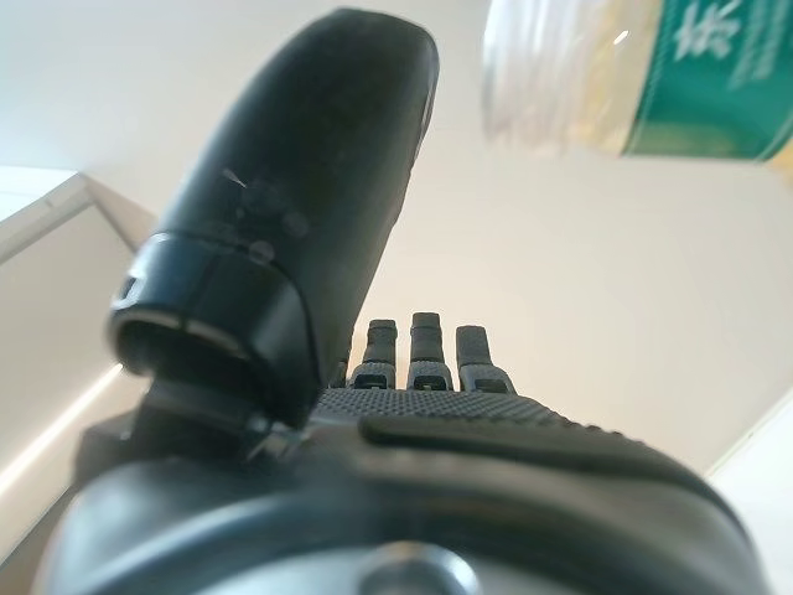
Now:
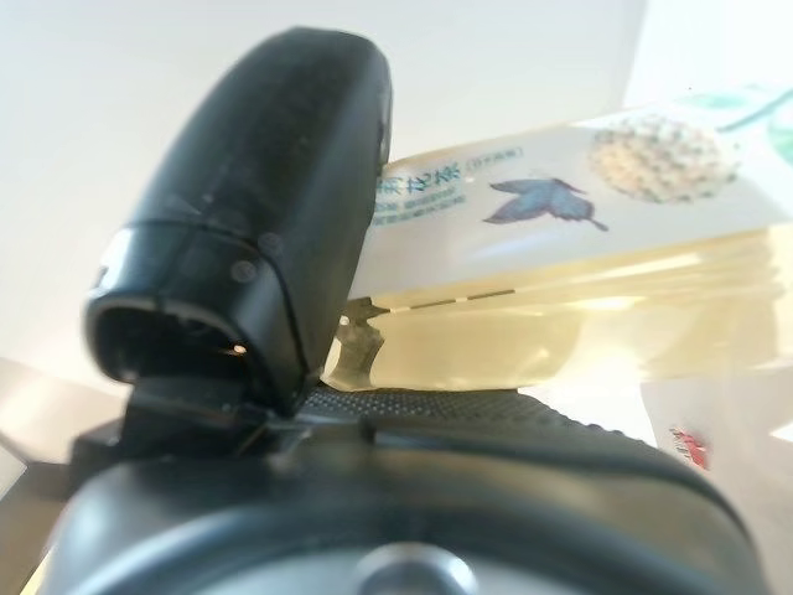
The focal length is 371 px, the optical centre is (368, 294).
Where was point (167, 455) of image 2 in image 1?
on the gripper
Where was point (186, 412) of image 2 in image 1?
on the gripper
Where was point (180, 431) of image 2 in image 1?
on the gripper
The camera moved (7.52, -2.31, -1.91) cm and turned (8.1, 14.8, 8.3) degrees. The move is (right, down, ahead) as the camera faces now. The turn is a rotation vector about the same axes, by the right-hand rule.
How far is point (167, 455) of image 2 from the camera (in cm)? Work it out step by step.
Same point in image 1: it moves with the camera, so can't triangulate
Depth ≈ 5.6 cm
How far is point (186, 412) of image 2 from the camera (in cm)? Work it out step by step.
Same point in image 1: it moves with the camera, so can't triangulate
Depth ≈ 5.5 cm
